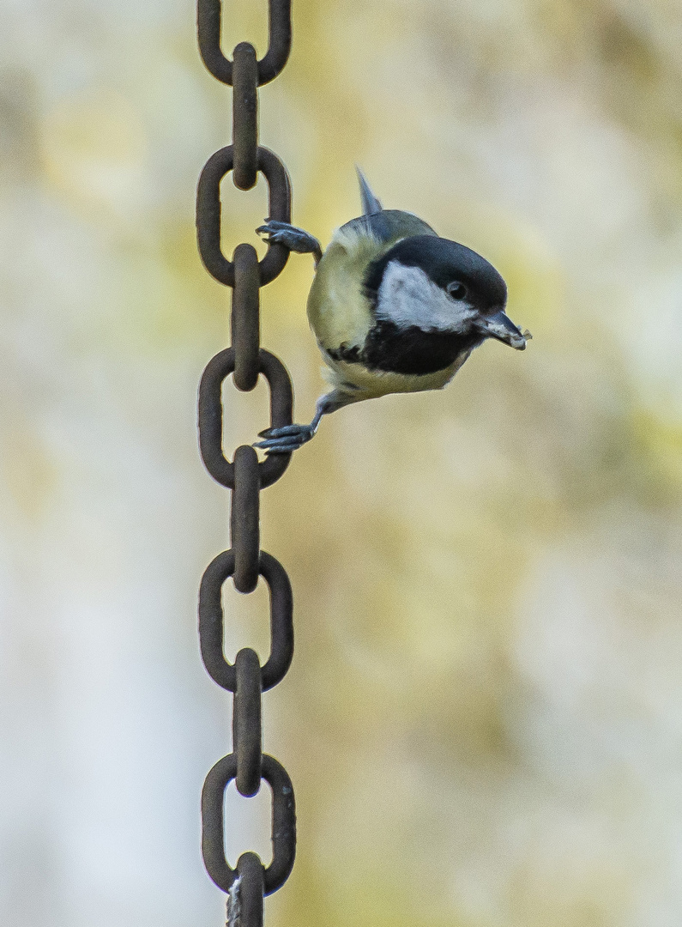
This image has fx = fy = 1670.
Input: Exceeds 3cm in width: the great tit at column 391, row 308?
Output: Yes.
